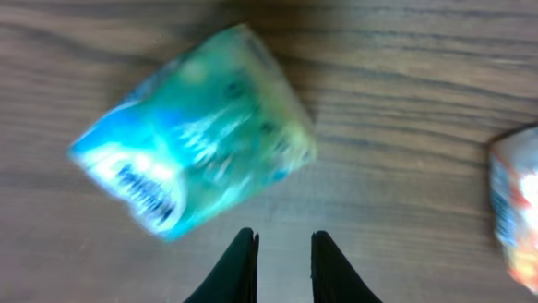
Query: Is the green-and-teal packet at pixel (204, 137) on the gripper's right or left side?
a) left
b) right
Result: a
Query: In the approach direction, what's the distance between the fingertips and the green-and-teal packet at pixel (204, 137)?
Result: 6 mm.
